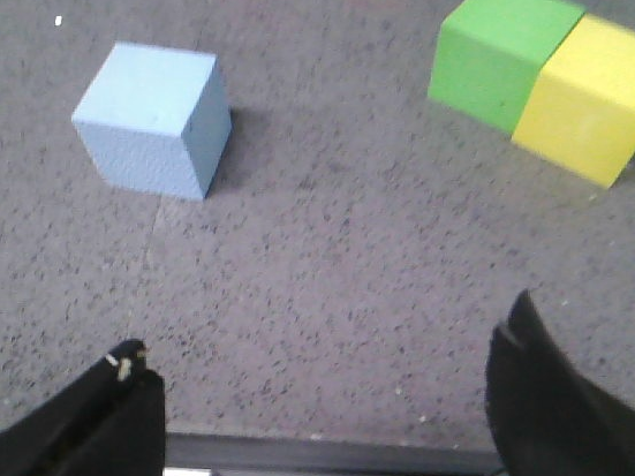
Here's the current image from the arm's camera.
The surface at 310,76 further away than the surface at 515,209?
yes
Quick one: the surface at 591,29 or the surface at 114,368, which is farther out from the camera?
the surface at 591,29
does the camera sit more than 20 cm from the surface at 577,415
no
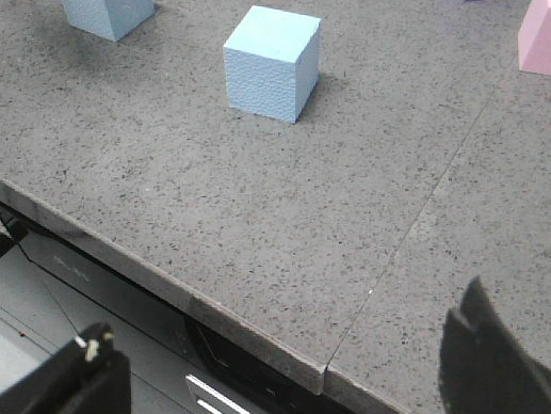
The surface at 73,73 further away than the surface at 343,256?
yes
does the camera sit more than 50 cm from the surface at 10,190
no
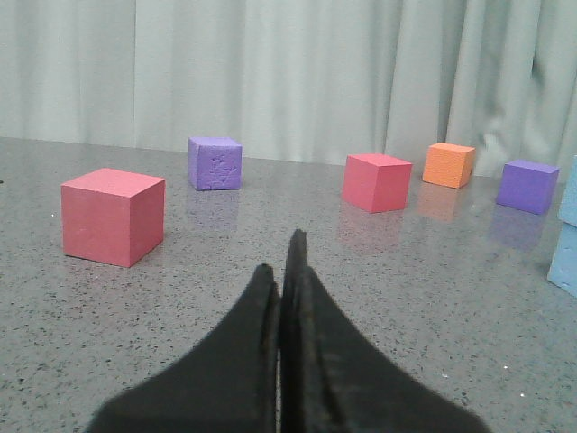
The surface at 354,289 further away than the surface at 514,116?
no
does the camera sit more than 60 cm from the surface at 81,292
no
